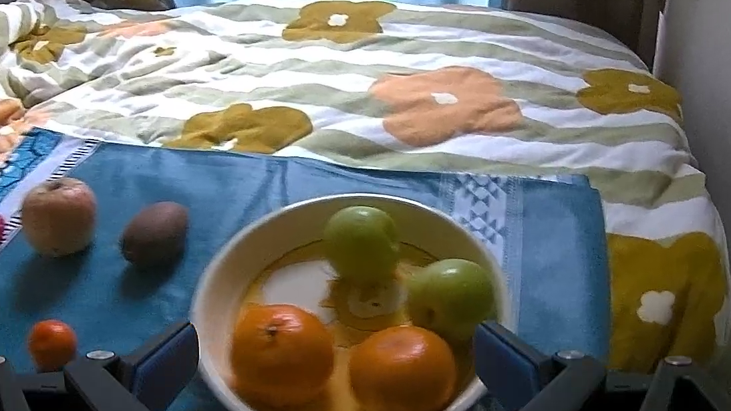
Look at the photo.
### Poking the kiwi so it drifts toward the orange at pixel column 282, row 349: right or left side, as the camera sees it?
Left.

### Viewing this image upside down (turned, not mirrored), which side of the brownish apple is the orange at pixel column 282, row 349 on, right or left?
Left.

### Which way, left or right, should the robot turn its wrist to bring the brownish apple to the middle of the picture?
Left.

